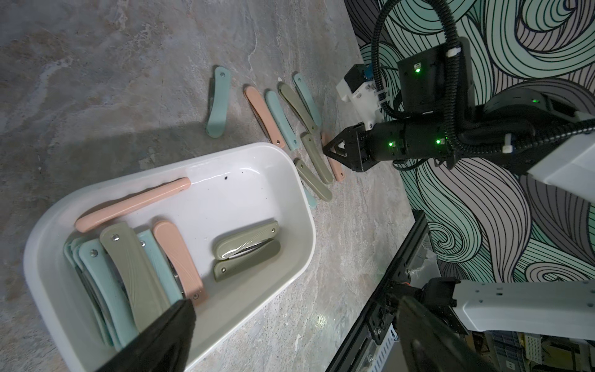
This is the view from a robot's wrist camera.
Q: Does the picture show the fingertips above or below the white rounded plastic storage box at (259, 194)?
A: Below.
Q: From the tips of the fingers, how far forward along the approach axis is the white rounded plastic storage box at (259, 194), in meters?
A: 0.213 meters.
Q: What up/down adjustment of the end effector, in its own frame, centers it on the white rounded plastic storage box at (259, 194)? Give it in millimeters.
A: 59 millimeters down.
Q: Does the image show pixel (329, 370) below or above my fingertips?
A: Below.
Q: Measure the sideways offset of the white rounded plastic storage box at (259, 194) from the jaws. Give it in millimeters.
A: 51 millimeters to the left.
